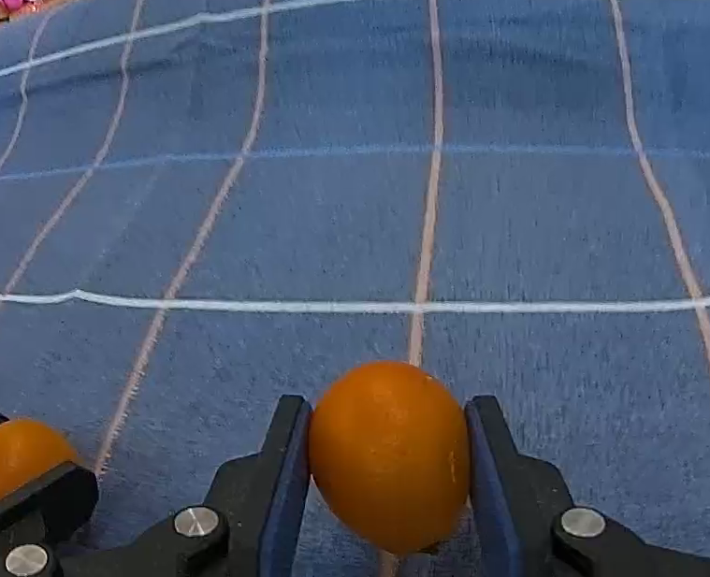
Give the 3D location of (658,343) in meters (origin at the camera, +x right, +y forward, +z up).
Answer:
(0.088, 0.151, -0.017)

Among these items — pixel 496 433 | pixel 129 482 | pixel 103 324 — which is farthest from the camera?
pixel 103 324

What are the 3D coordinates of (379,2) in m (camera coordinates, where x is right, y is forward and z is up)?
(0.011, 0.257, 0.140)

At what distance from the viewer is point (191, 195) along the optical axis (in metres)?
0.24

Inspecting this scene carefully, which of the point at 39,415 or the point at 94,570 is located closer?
the point at 94,570

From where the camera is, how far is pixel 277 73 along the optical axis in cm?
27.3

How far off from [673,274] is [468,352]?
75 millimetres

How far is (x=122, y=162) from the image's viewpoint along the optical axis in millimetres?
273

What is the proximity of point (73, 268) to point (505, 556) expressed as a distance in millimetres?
206

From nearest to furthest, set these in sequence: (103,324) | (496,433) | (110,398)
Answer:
(496,433) → (110,398) → (103,324)

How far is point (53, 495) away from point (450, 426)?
94 mm

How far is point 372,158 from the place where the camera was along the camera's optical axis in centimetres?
24.0

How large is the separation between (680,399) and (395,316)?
89 millimetres

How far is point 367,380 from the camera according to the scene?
4.47 inches

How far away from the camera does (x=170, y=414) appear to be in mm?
165

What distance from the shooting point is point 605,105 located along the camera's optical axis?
0.769 ft

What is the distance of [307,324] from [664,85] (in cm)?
19.4

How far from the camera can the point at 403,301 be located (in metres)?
0.18

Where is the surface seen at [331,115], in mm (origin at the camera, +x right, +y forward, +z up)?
(-11, 262, 81)

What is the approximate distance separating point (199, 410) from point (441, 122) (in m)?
0.16

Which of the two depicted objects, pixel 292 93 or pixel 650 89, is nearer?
pixel 650 89

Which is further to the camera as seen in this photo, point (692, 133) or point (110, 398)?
point (692, 133)

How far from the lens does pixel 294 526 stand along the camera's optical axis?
93mm
